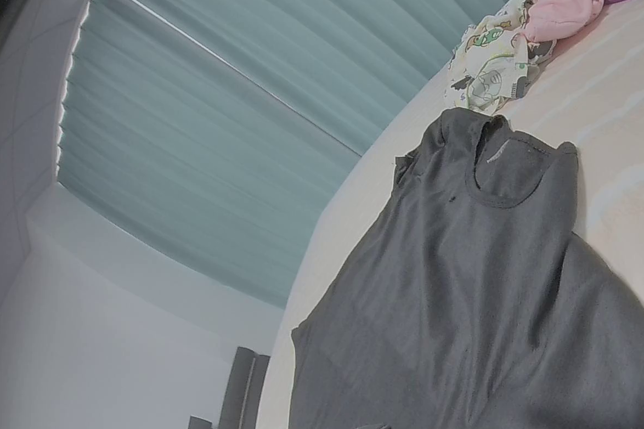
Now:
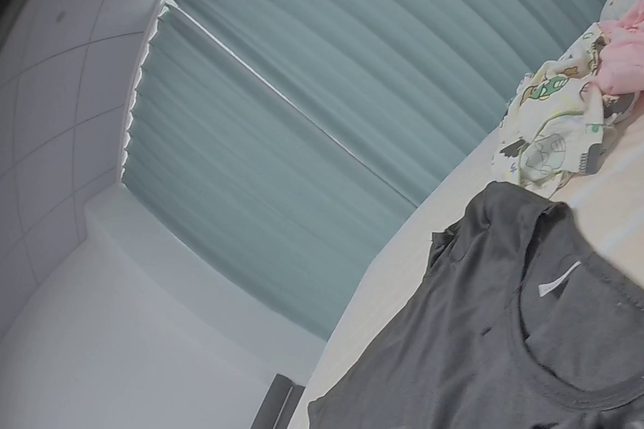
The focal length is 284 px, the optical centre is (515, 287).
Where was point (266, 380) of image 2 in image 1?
[229, 355]
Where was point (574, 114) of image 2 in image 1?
[507, 56]
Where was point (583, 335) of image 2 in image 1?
[514, 174]
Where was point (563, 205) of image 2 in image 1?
[501, 117]
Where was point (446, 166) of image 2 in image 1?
[389, 112]
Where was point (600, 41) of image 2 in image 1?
[530, 1]
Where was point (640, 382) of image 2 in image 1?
[542, 179]
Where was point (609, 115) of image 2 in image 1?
[532, 57]
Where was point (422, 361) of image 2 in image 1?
[404, 237]
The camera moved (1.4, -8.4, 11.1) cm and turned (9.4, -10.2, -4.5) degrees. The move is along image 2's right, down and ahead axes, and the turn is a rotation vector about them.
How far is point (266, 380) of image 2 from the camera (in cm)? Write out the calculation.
In image 1: (229, 355)
Lens distortion: too large to triangulate
Depth by eye ≈ 171.8 cm
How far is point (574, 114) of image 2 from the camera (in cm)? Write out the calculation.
In image 1: (507, 56)
Lens distortion: too large to triangulate
Depth by eye ≈ 23.7 cm
